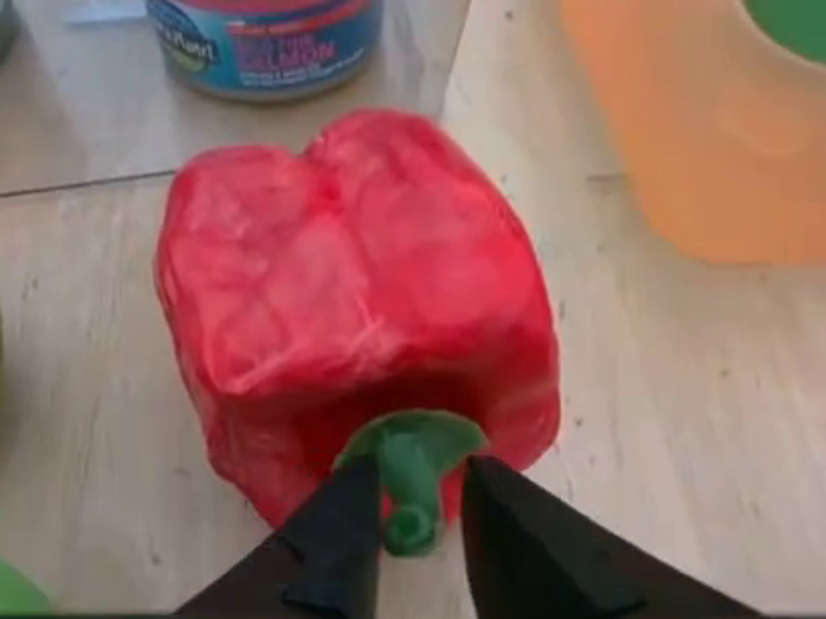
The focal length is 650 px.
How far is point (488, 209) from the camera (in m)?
0.11
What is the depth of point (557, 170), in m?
0.20
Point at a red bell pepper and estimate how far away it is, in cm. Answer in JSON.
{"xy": [353, 294], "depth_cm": 9.7}
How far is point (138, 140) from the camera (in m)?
0.21
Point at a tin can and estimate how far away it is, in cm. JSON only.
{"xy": [254, 49], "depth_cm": 19.4}
